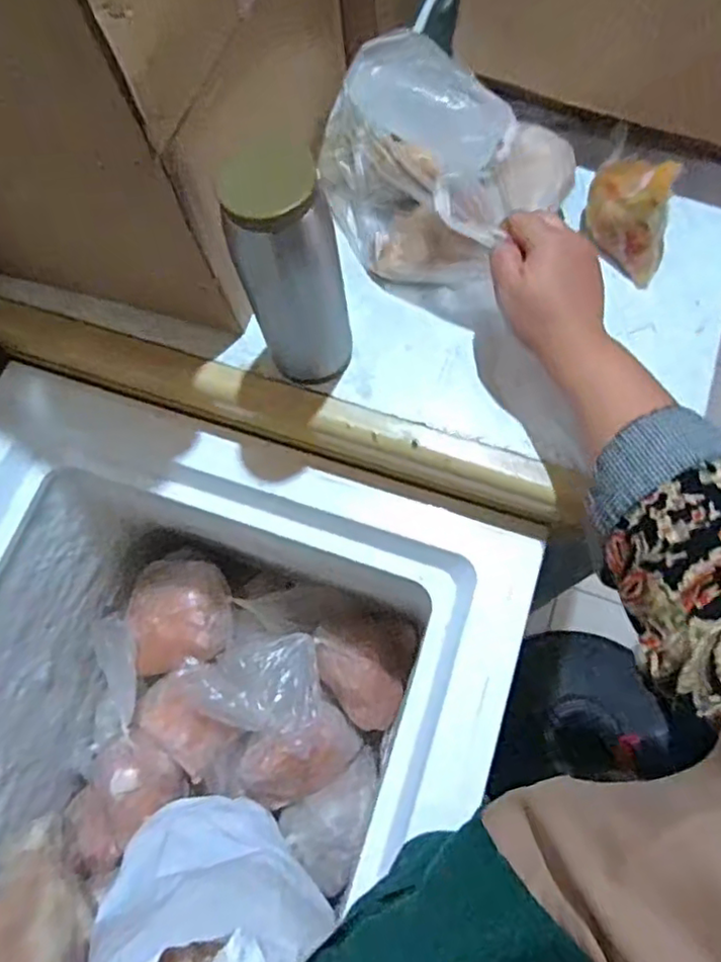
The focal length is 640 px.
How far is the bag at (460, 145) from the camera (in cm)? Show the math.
Endpoints: (354, 56), (558, 210)
Actual size ≈ 22.1 cm
Size in the image = √((558 − 354)² + (210 − 56)²) = 256 px
Distance = focal length × actual size / size in the image = 640 × 22.1 / 256 = 55.2 cm
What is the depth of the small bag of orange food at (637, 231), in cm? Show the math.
Endpoints: (666, 160), (638, 288)
Actual size ≈ 11.4 cm
Size in the image = √((666 − 638)² + (288 − 160)²) = 131 px
Distance = focal length × actual size / size in the image = 640 × 11.4 / 131 = 55.7 cm
